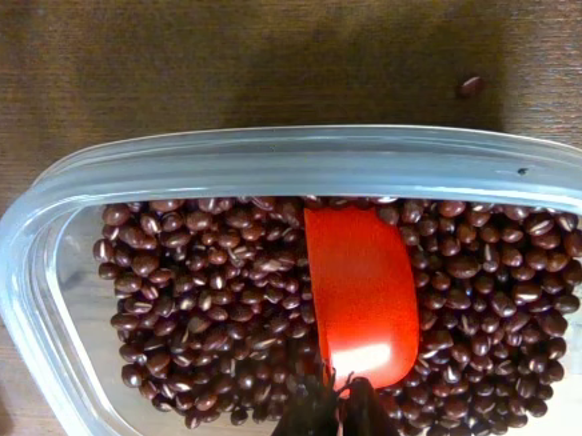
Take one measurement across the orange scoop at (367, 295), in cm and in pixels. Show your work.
Physical size ≈ 2.7 cm
Opposite edges: (314, 302), (413, 290)
Apparent size = √((413 - 314)² + (302 - 290)²) = 100 px
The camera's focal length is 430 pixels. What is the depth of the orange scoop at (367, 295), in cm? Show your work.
Depth = focal length · physical size / apparent size = 430 · 2.7 / 100 = 11.6 cm
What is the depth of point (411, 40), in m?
0.136
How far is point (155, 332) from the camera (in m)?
0.133
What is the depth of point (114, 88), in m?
0.152
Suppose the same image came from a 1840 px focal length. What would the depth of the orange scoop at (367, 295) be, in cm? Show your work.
Depth = focal length · physical size / apparent size = 1840 · 2.7 / 100 = 49.7 cm
